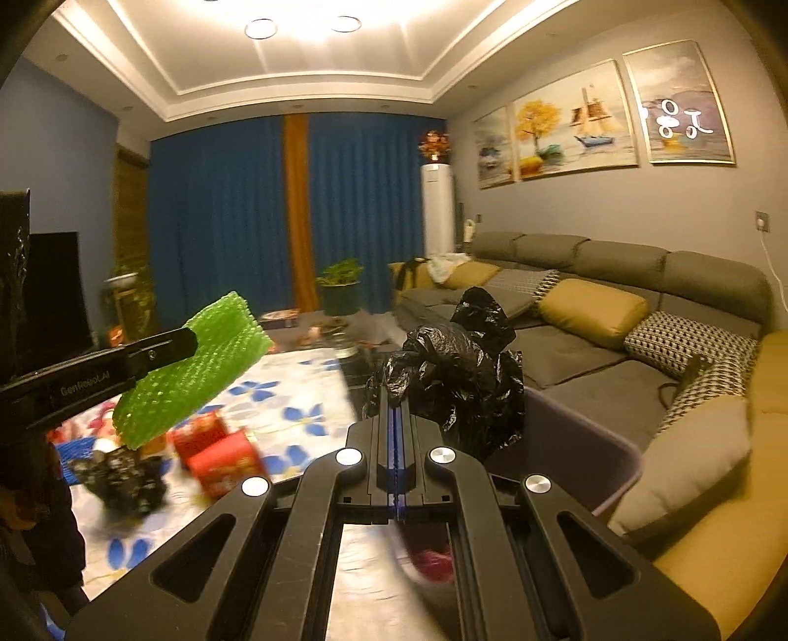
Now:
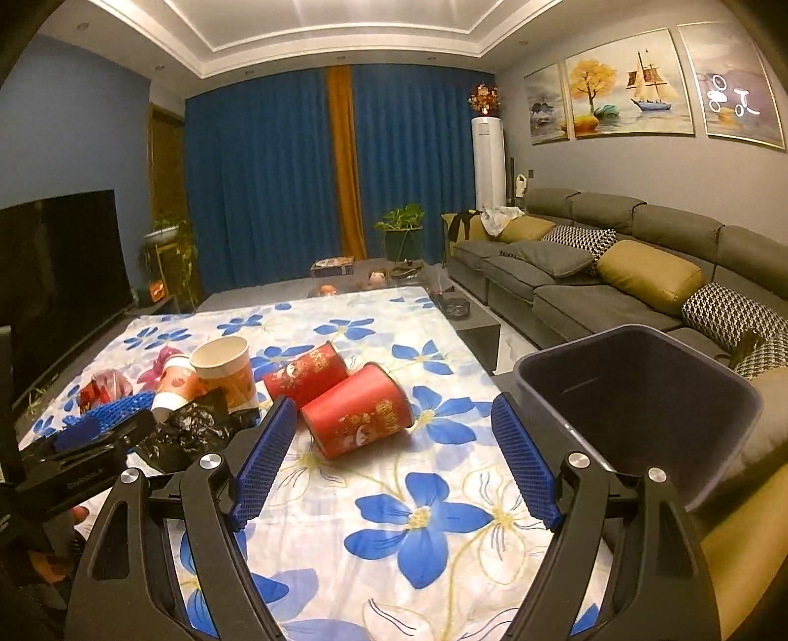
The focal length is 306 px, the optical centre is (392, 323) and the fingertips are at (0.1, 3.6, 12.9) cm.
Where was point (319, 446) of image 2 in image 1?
[201, 489]
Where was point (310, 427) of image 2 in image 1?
[194, 474]
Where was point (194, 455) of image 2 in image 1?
[117, 487]
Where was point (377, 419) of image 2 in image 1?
[240, 471]
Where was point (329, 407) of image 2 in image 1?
[203, 460]
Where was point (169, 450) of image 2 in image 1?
[101, 480]
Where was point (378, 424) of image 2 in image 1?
[240, 475]
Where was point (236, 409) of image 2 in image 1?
[150, 456]
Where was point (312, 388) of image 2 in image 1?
[199, 444]
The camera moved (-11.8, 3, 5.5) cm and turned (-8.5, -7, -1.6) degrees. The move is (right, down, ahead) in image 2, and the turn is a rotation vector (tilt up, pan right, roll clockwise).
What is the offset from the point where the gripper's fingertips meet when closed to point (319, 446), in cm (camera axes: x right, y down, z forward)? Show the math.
In image 1: (201, 489)
Lens distortion: too large to triangulate
Depth by eye ≈ 24.5 cm
Right of the camera ≈ -6.3 cm
Down from the camera ≈ 10.7 cm
From the fingertips = (right, down, depth) − fingertips = (-6.3, 10.7, 24.5) − (0.1, 3.6, 12.9) = (-6.4, 7.1, 11.6) cm
Would the fingertips close on that exact spot? no
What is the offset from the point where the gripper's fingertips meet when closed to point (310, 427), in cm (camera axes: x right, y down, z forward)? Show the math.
In image 1: (194, 474)
Lens distortion: too large to triangulate
Depth by eye ≈ 24.6 cm
Right of the camera ≈ -7.1 cm
Down from the camera ≈ 9.0 cm
From the fingertips = (right, down, depth) − fingertips = (-7.1, 9.0, 24.6) − (0.1, 3.6, 12.9) = (-7.2, 5.4, 11.7) cm
Would the fingertips close on that exact spot? no
